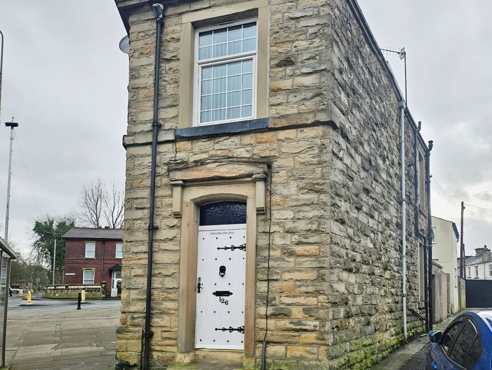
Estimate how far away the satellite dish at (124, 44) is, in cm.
1078.9
